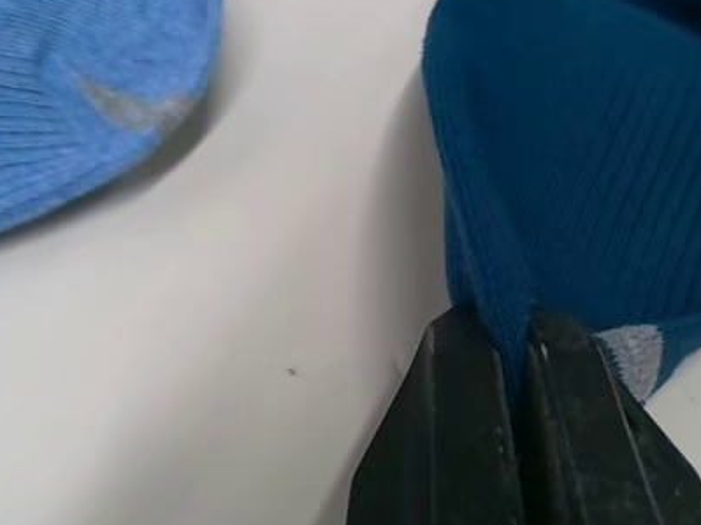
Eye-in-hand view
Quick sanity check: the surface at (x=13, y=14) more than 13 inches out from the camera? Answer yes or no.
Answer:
No
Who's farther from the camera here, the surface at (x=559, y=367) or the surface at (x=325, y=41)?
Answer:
surface at (x=325, y=41)
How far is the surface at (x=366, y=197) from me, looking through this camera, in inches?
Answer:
5.4
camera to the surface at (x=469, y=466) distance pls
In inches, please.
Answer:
2.4
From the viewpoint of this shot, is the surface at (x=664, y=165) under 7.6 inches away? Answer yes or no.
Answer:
Yes
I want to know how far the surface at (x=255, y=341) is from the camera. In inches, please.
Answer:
4.6
